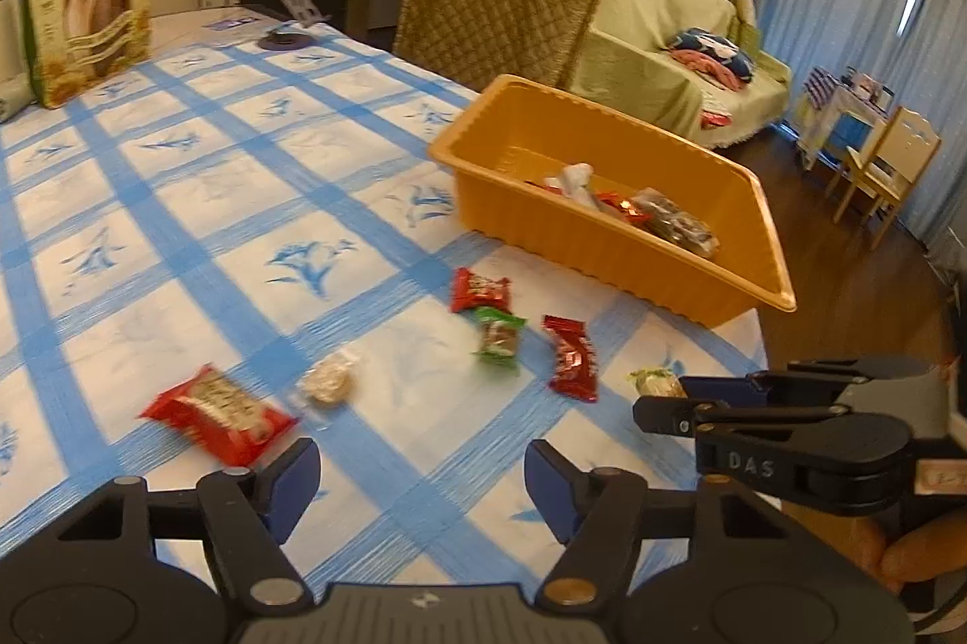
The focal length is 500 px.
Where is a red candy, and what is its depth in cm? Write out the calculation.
Pixel: (472, 291)
Edges: (452, 290), (509, 290)
Apparent size = 509 − 452 = 57 px
Actual size ≈ 3.5 cm
Depth = focal length × actual size / apparent size = 500 × 3.5 / 57 = 30.7 cm
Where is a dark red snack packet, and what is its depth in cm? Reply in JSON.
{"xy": [211, 409], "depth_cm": 20.7}
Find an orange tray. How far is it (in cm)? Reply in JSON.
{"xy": [521, 129], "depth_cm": 45.4}
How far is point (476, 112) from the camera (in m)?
0.366
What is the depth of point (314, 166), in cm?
39.7
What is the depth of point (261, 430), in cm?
21.7
